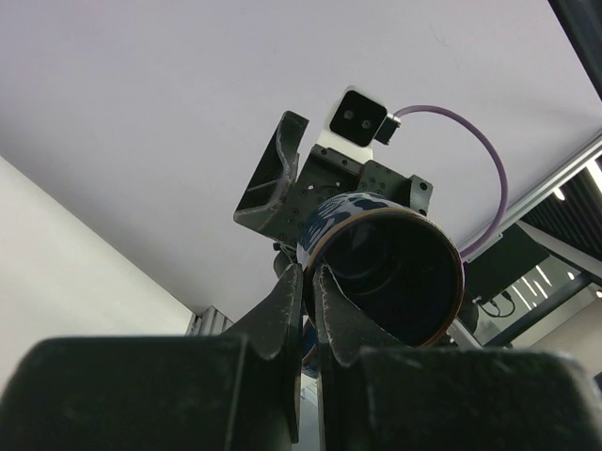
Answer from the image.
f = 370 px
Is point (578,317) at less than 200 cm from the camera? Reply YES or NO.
NO
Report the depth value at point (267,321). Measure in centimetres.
Somewhere near 8.8 cm.
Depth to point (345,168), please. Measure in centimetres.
Point (345,168) sits about 31.8 cm away.
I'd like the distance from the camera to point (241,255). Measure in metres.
Roughly 0.816 m.
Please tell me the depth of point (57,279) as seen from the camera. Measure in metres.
About 0.550 m from the camera.
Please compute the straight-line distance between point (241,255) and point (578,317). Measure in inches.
192.9 in
